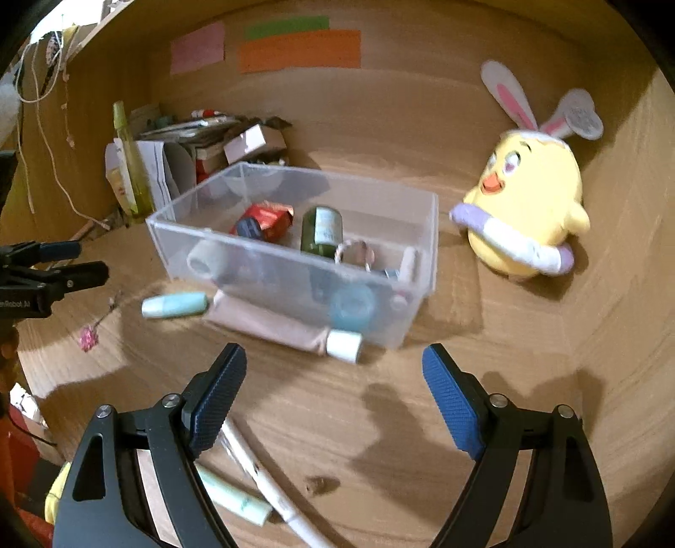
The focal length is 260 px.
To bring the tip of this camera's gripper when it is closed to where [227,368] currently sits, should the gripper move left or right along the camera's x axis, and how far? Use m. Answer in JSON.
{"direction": "left", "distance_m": 0.042}

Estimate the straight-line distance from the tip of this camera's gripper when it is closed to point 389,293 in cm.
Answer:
5.4

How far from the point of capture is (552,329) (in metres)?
0.209

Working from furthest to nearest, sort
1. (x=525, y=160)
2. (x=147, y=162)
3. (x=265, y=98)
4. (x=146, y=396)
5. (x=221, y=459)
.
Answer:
(x=265, y=98) > (x=147, y=162) > (x=525, y=160) > (x=146, y=396) > (x=221, y=459)

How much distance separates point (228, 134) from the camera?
12.13 inches

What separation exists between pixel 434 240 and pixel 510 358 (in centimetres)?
13.0

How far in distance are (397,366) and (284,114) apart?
39.1 cm

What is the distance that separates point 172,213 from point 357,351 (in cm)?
22.3

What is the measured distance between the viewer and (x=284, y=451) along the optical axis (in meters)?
0.139

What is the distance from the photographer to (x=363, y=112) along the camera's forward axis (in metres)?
0.319

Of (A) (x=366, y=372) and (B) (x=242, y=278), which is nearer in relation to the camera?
(A) (x=366, y=372)

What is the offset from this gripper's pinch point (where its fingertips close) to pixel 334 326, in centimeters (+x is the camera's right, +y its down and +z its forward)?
(0.1, 0.0, 7.7)

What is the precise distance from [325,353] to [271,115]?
0.377m

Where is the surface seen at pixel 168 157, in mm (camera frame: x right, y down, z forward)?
(-231, -173, 286)

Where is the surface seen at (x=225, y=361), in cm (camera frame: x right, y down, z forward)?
(-4.3, 3.2, 9.5)

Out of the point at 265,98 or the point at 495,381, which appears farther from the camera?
the point at 265,98

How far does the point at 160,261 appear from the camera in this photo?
278 millimetres

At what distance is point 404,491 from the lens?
11.8 centimetres

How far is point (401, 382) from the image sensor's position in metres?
0.179

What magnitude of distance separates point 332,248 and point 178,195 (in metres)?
0.271

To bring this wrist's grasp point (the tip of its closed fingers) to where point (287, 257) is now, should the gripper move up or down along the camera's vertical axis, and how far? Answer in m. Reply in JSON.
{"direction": "up", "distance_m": 0.051}

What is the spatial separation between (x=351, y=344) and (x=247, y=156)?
0.318 meters

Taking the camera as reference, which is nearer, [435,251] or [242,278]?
[435,251]

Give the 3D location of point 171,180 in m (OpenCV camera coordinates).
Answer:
(-0.233, -0.145, 0.306)

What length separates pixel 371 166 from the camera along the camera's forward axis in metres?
0.372

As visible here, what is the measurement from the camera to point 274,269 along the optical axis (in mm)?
183

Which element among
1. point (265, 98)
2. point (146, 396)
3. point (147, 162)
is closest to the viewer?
point (146, 396)
